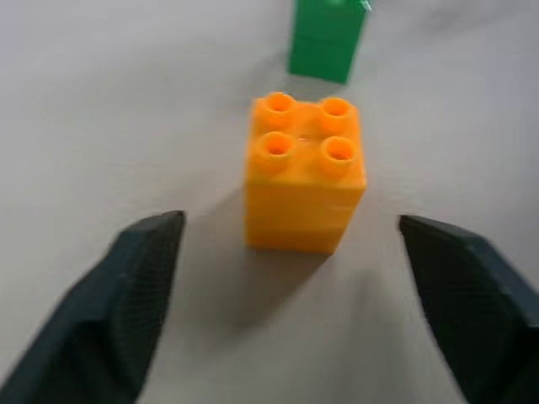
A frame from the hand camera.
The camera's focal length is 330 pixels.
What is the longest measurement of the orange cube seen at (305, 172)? 47 mm
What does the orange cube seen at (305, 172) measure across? 31 mm
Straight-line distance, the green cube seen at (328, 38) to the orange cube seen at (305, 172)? 94 mm
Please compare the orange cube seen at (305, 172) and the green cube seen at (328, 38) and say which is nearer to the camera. The orange cube
